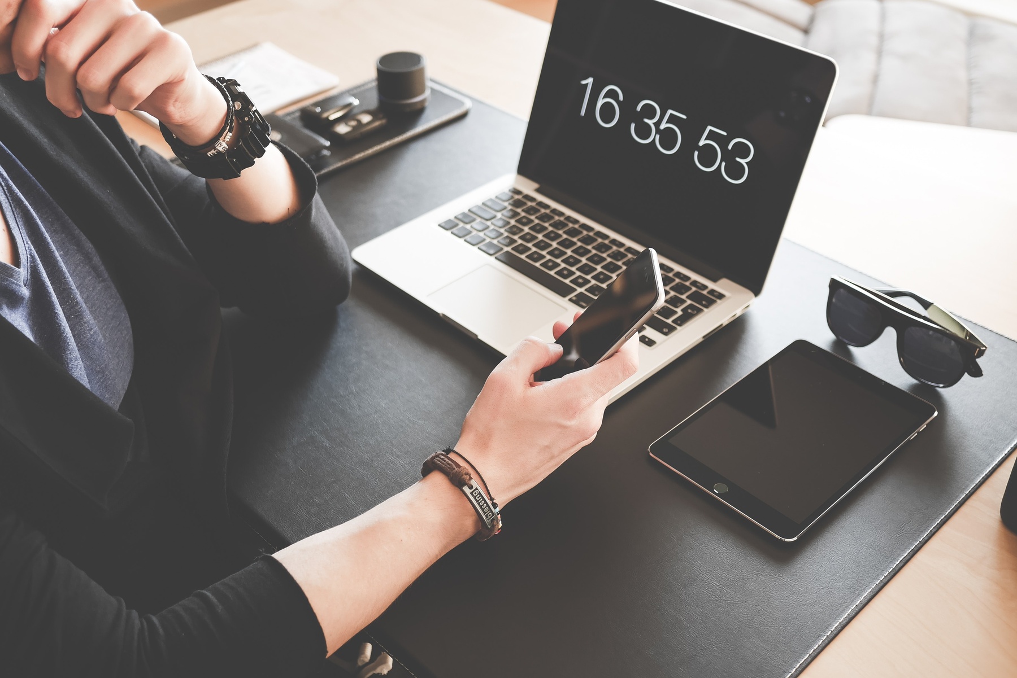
Which one is deeper in the image, the tablet or the laptop keyboard?
laptop keyboard
Which is closer to where the photo was taken from, the spot at x=621, y=12 or the spot at x=682, y=571?
spot at x=682, y=571
Is the gap between the camera and the sunglasses smaller than 50 inches?
yes
Are the camera and the smartphone at pixel x=610, y=317 separated by more than 20 inches?
yes
How far is the spot at x=822, y=385 from me, looking through this camera, in inches? Digits only.
32.2
